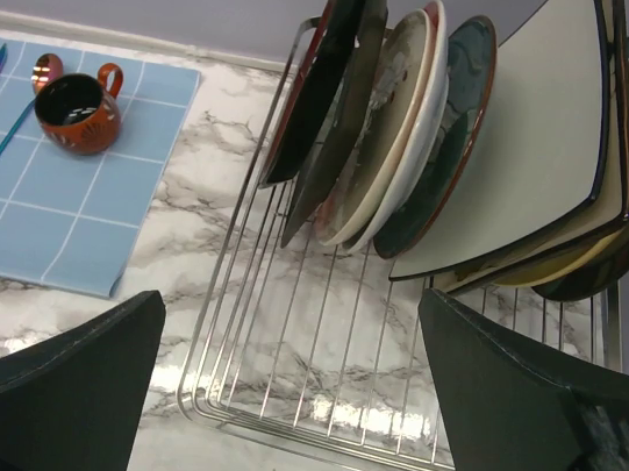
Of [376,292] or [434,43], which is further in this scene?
[376,292]

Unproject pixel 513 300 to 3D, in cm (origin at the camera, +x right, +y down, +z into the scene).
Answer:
(20.2, 6.6, 46.3)

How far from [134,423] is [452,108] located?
0.28 m

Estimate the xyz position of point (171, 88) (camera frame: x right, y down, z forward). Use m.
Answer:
(-0.178, -0.182, 0.564)

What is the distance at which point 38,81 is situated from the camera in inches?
21.35

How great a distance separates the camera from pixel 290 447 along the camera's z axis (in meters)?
0.40

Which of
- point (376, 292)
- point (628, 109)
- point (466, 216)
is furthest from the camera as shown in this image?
point (376, 292)

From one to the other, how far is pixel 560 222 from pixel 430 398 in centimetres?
22.0

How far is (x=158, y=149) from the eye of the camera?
0.53 metres

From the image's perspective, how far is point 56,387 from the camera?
8.7 cm

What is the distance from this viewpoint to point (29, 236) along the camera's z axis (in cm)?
47.6

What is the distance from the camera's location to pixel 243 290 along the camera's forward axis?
0.46 metres

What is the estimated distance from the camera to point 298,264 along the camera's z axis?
47.4 centimetres

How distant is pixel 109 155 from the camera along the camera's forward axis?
1.712 ft

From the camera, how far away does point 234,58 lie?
591 millimetres

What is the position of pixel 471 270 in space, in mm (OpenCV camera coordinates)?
(121, 27, 354)

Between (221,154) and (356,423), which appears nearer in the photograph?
(356,423)

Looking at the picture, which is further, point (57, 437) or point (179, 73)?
point (179, 73)

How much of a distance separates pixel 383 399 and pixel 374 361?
0.04 meters

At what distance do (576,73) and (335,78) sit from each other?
16.9 cm

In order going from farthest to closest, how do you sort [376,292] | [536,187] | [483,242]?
[376,292] > [483,242] > [536,187]

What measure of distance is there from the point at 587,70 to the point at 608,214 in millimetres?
115

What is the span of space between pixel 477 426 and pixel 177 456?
367mm
